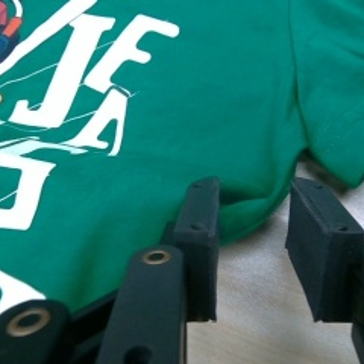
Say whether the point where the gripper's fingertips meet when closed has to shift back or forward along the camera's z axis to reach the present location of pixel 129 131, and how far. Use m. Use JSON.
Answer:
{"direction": "forward", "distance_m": 0.027}

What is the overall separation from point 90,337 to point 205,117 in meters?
0.089

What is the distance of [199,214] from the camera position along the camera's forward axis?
0.078 metres

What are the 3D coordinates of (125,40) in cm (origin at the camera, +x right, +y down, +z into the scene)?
(-2.7, -6.9, 16.5)

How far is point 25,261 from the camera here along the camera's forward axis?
113 mm

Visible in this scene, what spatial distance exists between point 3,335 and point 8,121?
0.124 m

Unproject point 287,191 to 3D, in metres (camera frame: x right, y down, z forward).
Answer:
(0.034, 0.003, 0.102)

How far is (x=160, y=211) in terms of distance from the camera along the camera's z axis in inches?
4.16

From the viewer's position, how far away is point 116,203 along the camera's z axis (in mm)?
112

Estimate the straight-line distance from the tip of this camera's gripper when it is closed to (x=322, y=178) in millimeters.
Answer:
27

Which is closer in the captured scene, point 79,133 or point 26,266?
point 26,266

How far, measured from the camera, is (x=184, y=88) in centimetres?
14.0

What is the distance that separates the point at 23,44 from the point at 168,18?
0.251 ft

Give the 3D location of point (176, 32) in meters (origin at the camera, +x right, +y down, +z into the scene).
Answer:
(-0.002, -0.071, 0.157)

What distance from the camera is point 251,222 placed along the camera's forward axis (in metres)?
0.098

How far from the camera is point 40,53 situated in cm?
17.4

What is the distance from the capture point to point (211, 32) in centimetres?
15.1

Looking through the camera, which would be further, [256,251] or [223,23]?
[223,23]

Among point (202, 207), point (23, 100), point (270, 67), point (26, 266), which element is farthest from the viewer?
point (23, 100)

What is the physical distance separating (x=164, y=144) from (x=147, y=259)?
0.066 m

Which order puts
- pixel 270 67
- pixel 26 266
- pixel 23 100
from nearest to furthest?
1. pixel 26 266
2. pixel 270 67
3. pixel 23 100

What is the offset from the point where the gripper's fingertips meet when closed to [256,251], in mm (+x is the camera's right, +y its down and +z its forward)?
(5, 20, 12)

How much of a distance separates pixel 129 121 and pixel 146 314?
0.098m

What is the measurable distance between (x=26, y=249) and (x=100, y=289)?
3.2cm

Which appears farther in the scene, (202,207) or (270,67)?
(270,67)

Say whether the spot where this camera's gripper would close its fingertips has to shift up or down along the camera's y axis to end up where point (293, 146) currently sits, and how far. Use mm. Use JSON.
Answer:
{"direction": "up", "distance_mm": 19}

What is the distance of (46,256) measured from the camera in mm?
111
